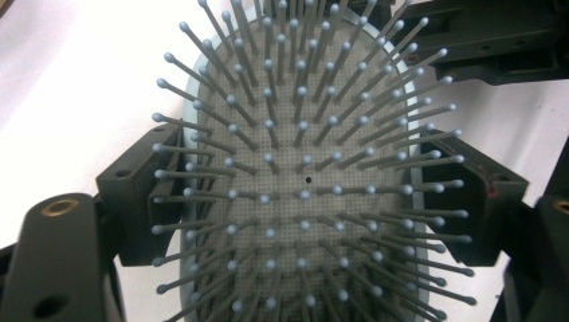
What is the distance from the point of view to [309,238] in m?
0.086

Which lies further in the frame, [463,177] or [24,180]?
[24,180]

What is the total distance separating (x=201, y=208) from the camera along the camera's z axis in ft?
0.290

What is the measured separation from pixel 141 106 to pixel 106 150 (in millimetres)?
26

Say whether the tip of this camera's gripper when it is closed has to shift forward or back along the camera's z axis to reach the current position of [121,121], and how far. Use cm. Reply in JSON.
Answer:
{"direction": "forward", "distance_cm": 2.9}

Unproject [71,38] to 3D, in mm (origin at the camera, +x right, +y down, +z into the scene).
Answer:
(-102, -59, 139)

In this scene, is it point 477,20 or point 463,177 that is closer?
point 463,177

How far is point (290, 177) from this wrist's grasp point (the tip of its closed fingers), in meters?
0.021

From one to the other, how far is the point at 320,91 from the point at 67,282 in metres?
0.078

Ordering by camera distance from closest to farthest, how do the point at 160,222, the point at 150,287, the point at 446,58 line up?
the point at 160,222 → the point at 446,58 → the point at 150,287

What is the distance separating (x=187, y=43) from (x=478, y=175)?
0.134 meters

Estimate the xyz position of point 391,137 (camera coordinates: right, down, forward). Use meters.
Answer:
(0.034, -0.008, 0.093)

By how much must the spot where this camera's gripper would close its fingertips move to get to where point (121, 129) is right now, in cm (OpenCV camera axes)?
(-8.2, -1.0, 2.9)

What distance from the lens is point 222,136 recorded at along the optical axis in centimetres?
9.5

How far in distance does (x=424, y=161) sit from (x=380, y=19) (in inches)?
2.10

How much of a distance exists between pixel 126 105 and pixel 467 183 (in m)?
0.142

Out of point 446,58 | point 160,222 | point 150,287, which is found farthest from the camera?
point 150,287

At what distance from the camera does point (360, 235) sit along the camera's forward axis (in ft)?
0.285

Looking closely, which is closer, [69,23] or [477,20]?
[477,20]

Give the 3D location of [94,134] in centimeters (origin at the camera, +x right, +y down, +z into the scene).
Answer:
(-8.9, -1.2, 13.5)

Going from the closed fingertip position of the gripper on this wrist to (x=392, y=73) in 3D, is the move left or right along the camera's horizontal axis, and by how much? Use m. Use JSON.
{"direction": "right", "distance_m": 0.032}

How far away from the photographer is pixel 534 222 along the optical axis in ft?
0.212

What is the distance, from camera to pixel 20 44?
137mm

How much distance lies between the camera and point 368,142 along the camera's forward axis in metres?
0.092

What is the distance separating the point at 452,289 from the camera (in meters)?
0.142

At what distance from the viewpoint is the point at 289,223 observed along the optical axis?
8.7 centimetres

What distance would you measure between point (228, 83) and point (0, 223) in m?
0.125
